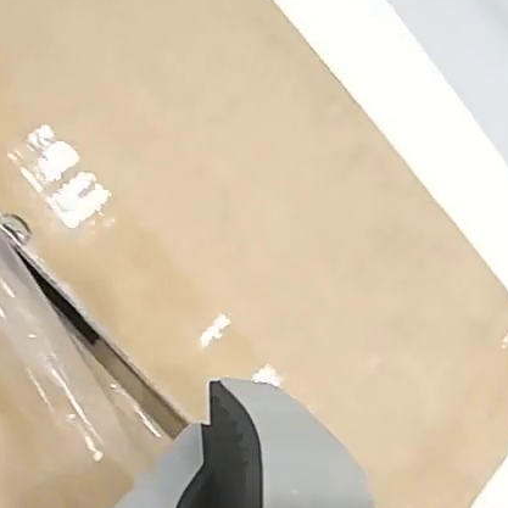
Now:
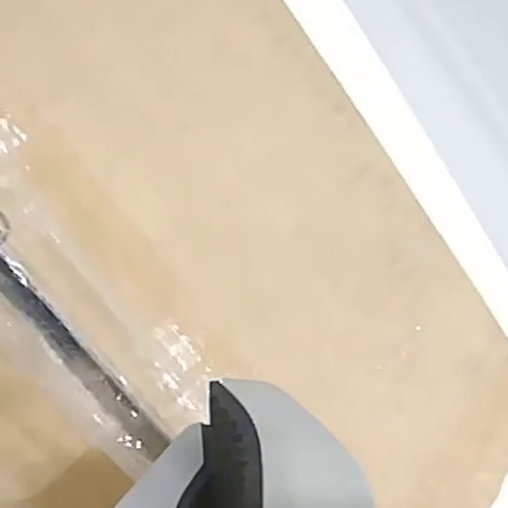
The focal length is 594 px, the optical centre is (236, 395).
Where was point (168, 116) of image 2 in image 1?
[168, 124]
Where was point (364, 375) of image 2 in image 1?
[365, 349]
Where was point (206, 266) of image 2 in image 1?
[207, 255]
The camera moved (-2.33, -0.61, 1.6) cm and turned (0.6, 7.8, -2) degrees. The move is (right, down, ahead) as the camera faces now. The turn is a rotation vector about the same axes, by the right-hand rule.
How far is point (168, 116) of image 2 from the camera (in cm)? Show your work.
In image 1: (168, 124)
Lens distortion: too large to triangulate
Estimated depth ≈ 15.8 cm
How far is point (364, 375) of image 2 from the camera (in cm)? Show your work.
In image 1: (365, 349)
Lens distortion: small
Corrected for the turn = (365, 349) rotated by (-0.6, -7.8, 2) degrees = (284, 359)
Parallax in x = 284 − 364 = -80 px
Pixels from centre = 284 − 236 = 48 px
Depth = (focal length × move right − pixels from centre × move ahead) / parallax = (594 × (-2.33) − 48 × 1.6) / (-80) = (-1384.02 − 76.8) / (-80) = -1460.82 / (-80) = 18.3 cm
